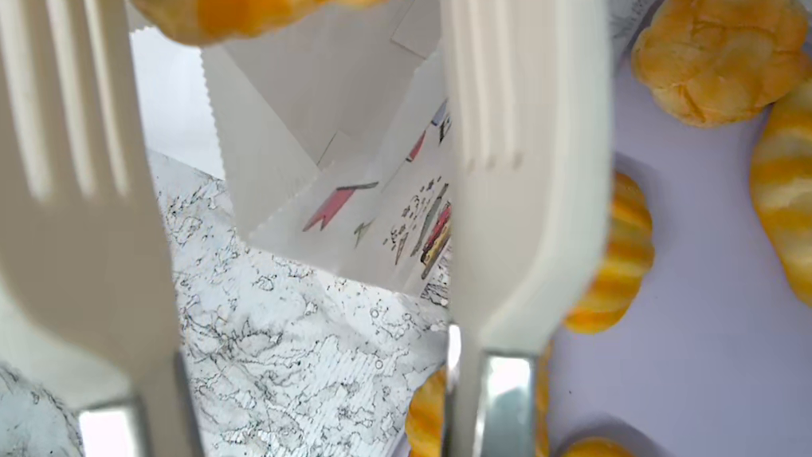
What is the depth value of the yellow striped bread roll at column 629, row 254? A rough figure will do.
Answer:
0.30 meters
